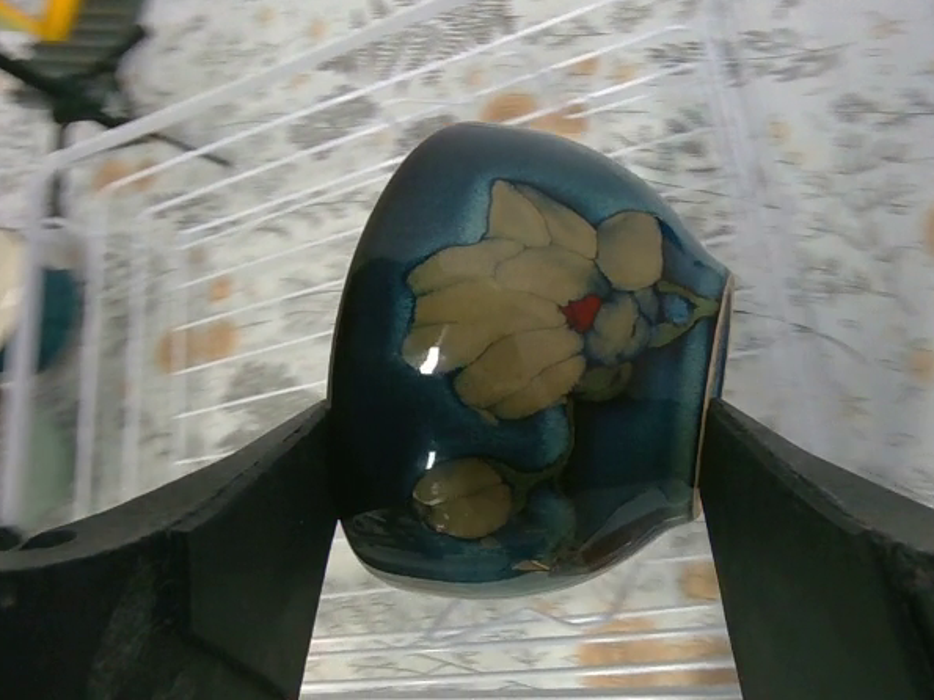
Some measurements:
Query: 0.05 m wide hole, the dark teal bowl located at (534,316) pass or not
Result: no
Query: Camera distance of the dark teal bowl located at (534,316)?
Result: around 0.125 m
